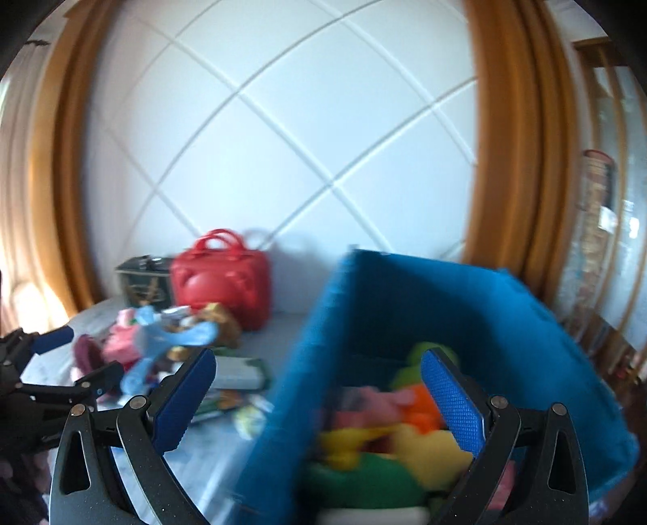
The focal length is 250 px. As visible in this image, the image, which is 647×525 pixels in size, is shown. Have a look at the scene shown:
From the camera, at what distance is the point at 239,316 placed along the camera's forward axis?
0.693m

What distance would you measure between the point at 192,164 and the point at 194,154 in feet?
0.103

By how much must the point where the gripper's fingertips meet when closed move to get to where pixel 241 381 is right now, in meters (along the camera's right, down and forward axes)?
(-0.181, 0.200, 0.370)

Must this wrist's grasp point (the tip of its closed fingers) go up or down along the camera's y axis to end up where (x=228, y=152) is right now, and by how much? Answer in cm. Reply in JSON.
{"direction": "up", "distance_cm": 40.8}

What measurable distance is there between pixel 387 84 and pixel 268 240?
24.11 inches

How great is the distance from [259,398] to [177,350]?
8.20 inches

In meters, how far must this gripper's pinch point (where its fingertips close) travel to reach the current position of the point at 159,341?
0.517

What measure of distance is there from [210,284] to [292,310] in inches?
12.27

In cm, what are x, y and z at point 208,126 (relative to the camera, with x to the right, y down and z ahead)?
(-35.2, -46.3, 61.6)

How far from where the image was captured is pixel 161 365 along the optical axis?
45.5cm

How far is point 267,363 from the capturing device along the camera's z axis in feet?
2.008

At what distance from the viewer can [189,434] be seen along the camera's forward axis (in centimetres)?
36.3

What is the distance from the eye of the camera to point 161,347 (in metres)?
0.463

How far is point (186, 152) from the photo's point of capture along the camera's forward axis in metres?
0.611

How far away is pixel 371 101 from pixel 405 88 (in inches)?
4.83

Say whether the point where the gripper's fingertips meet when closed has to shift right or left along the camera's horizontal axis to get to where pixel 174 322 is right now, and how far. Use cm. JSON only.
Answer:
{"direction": "left", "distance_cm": 37.5}

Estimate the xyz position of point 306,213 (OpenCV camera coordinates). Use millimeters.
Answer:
(-46, -182, 720)

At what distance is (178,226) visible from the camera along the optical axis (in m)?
0.697

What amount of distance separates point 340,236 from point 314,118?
36.3 cm

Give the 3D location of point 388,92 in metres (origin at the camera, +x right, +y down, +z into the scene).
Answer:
(0.195, -0.537, 0.569)

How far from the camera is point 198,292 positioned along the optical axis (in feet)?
2.102

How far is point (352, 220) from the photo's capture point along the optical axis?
0.727 m
